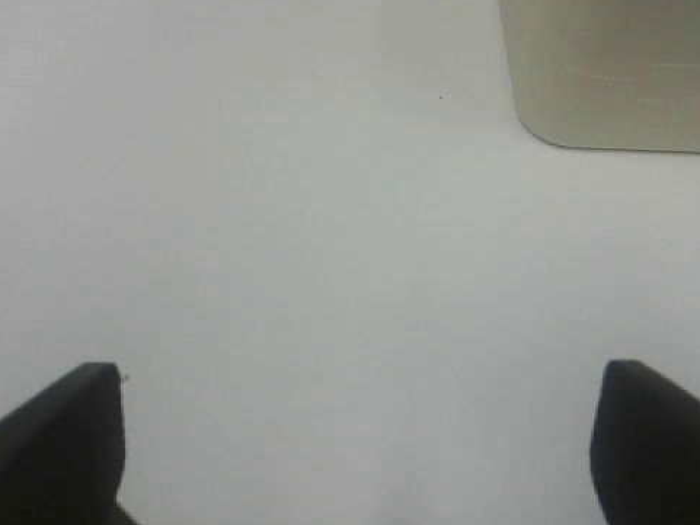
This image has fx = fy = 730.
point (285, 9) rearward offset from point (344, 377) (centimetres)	10.5
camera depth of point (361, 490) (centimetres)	30.7
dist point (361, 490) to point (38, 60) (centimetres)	29.9
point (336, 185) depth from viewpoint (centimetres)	37.7
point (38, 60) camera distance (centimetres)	41.6
